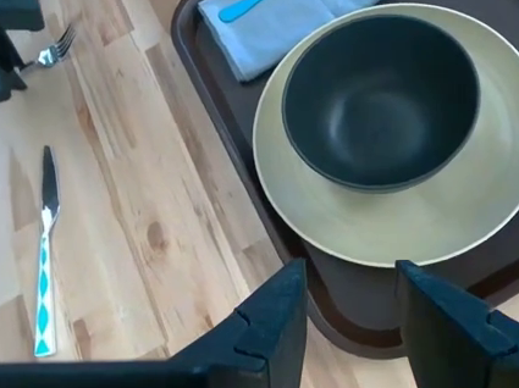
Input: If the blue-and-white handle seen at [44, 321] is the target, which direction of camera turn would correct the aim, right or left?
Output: Left
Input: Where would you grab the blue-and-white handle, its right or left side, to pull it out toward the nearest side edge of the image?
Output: Left
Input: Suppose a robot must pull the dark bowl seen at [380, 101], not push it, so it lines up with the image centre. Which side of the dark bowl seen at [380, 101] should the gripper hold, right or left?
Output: Left
